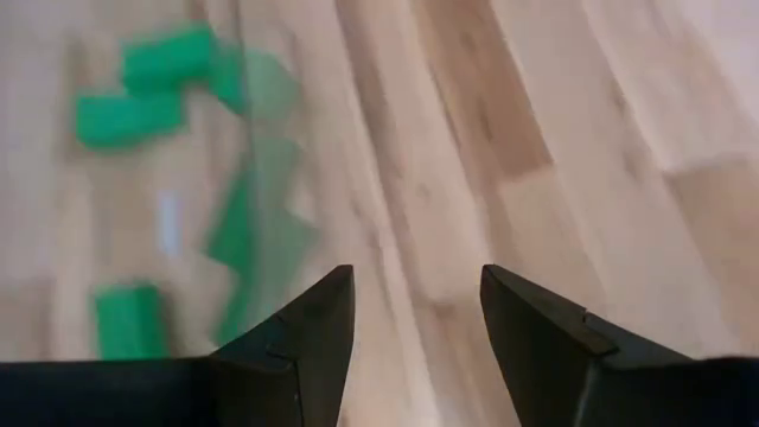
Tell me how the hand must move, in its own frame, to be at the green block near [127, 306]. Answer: left by 15.9 cm, then down by 7.0 cm, then forward by 8.9 cm
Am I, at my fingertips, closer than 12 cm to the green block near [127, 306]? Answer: no
